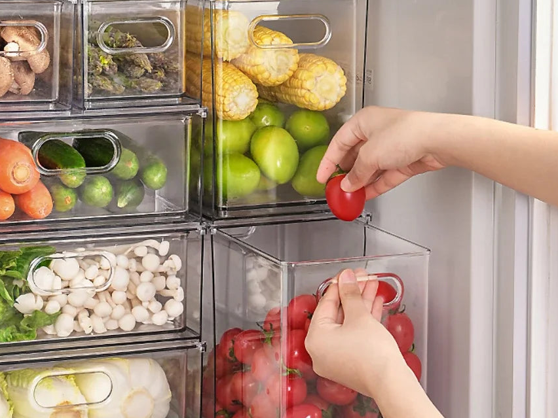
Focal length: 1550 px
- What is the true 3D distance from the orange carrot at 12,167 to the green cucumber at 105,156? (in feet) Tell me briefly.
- It comes to 0.3 feet.
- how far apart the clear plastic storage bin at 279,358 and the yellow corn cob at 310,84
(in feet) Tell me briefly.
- approx 0.9 feet
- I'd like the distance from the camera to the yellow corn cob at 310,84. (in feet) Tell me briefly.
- Approximately 5.1 feet.
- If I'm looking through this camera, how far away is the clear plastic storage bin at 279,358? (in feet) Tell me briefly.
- It's 4.9 feet away.
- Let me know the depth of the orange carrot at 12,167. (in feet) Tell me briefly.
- 4.8 feet, roughly.
